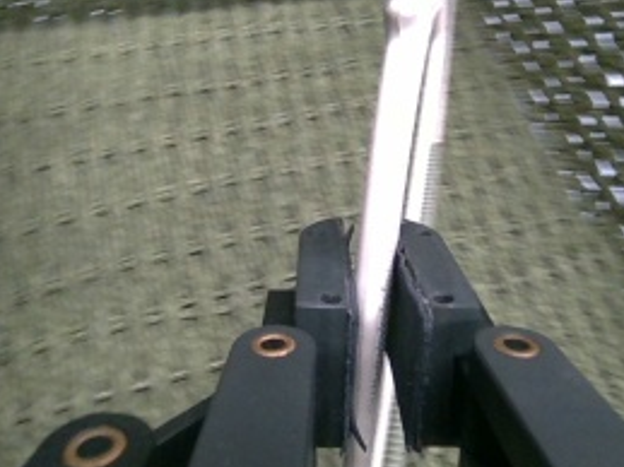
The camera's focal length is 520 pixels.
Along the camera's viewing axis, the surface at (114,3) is 10 inches out.
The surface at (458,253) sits 9 inches from the camera.
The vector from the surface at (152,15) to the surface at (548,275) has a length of 9 inches.
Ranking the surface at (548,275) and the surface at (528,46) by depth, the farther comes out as the surface at (528,46).
